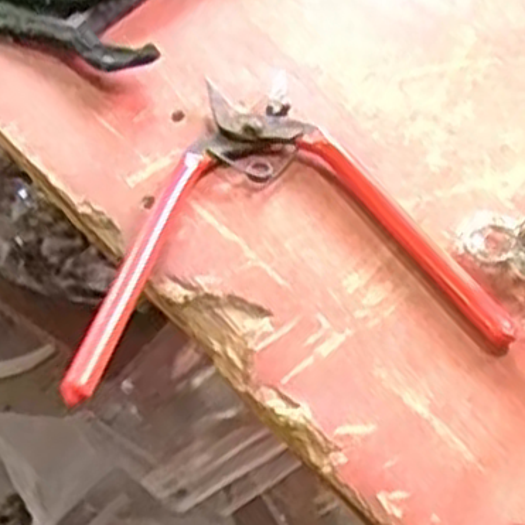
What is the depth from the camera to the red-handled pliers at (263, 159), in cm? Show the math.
Edge pixels: (59, 391), (514, 330)
Physical size parallel to the image plane ≈ 15.4 cm
Size in the image = √((514 − 59)² + (391 − 330)²) = 459 px
Focal length ≈ 1000 px
Depth = focal length × physical size / size in the image = 1000 × 15.4 / 459 = 33.6 cm
